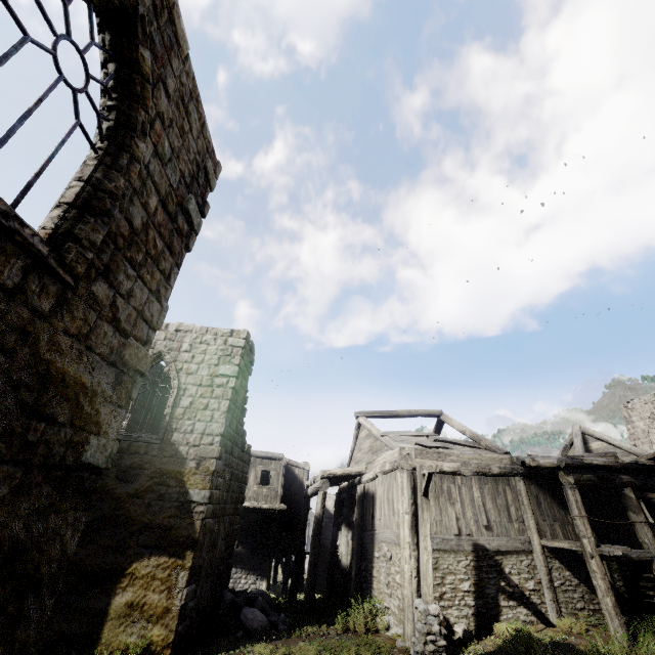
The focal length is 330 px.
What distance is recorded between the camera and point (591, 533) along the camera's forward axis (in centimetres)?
1031

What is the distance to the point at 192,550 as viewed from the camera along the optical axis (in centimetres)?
968

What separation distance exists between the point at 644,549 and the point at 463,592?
6.04 meters

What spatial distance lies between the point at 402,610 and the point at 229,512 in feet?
23.4

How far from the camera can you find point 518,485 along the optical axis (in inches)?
512

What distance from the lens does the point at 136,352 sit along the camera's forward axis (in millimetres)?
4668

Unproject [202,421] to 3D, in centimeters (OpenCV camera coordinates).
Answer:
(-437, 326, 1141)

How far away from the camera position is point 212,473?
10664 millimetres

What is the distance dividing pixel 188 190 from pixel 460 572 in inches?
537

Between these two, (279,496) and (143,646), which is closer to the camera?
(143,646)

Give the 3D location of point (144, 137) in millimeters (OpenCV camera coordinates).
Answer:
(-2390, -2484, 4285)

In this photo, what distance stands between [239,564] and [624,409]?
30932 mm

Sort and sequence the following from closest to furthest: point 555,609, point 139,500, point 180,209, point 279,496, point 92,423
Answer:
1. point 92,423
2. point 180,209
3. point 139,500
4. point 555,609
5. point 279,496

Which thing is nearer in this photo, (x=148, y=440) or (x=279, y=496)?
(x=148, y=440)

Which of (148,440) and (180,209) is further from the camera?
(148,440)

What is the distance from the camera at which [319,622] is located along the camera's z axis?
453 inches

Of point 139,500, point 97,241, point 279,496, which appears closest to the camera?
point 97,241

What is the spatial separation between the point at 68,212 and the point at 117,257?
0.73 metres

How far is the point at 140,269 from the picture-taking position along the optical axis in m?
4.63

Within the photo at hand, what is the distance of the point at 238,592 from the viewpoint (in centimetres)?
1382

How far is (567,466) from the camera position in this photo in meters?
11.3

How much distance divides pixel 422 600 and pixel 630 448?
1565 cm

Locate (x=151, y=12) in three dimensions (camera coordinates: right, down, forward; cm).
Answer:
(-228, -409, 425)
